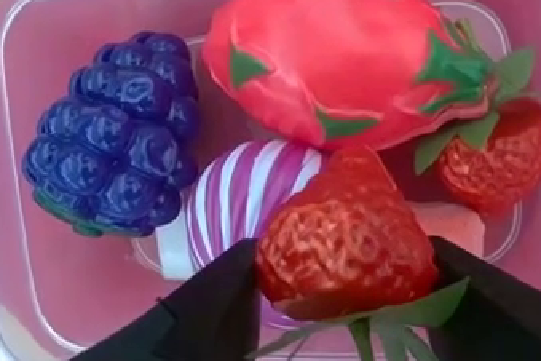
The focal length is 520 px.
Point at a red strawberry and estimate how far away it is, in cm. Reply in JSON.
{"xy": [345, 264], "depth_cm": 8.3}
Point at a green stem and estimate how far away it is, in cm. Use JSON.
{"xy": [363, 326], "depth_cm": 8.5}
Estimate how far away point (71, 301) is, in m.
0.162
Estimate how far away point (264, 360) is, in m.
0.133
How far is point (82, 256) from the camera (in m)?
0.171
